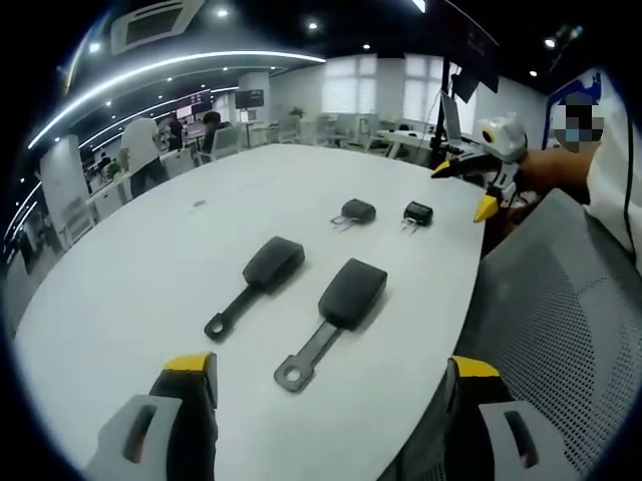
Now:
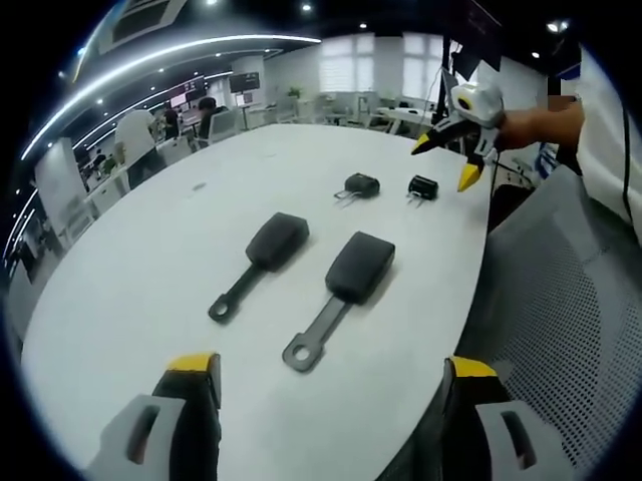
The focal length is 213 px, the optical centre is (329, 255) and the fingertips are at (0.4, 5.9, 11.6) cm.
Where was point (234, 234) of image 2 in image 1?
[232, 255]
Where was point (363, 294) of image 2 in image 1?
[354, 320]
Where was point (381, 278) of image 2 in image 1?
[373, 304]
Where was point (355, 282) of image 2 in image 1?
[347, 308]
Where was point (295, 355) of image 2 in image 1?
[286, 375]
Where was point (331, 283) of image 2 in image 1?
[324, 308]
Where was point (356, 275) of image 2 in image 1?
[349, 302]
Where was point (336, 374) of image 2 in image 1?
[326, 395]
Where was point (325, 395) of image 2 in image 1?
[315, 414]
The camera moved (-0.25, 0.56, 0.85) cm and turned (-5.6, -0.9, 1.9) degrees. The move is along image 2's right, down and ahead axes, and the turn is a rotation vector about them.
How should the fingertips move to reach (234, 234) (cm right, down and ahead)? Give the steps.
In image 1: (232, 255)
Lens distortion: small
With the camera's turn undone = (232, 255) rotated by (5.6, 0.9, -1.9) degrees = (235, 237)
Parallax in y = 237 − 234 = 3 px, too small to triangulate
Depth ≈ 29.1 cm
Right of the camera ≈ -14.0 cm
Down from the camera ≈ -3.0 cm
From the fingertips = (right, down, depth) − fingertips = (-14.0, -3.0, 29.1) − (0.4, 5.9, 11.6) = (-14.4, -8.9, 17.5) cm
Between the fingers? no
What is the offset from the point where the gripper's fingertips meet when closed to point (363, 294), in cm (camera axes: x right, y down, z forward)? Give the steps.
In image 1: (354, 320)
Lens distortion: small
With the camera's turn undone = (354, 320) rotated by (5.6, 0.9, -1.9) degrees = (359, 297)
Parallax in x = 359 − 363 = -4 px, too small to triangulate
Depth ≈ 19.5 cm
Right of the camera = (x − centre x) × depth / focal length = (363 − 329) × 19.5 / 213 = 3.1 cm
Down from the camera = (y − centre y) × depth / focal length = (294 − 255) × 19.5 / 213 = 3.6 cm
From the fingertips = (right, down, depth) − fingertips = (3.1, 3.6, 19.5) − (0.4, 5.9, 11.6) = (2.7, -2.3, 7.9) cm
Between the fingers? no
